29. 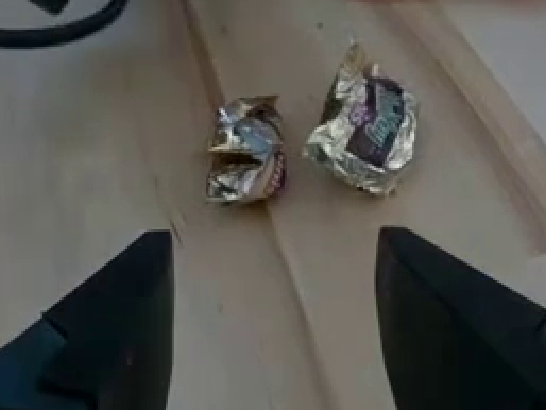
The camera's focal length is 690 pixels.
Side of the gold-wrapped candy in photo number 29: right.
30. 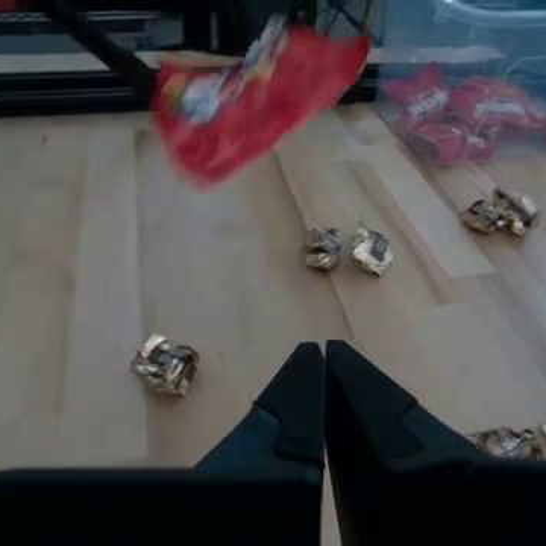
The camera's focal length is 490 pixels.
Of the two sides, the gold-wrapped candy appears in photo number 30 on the left.
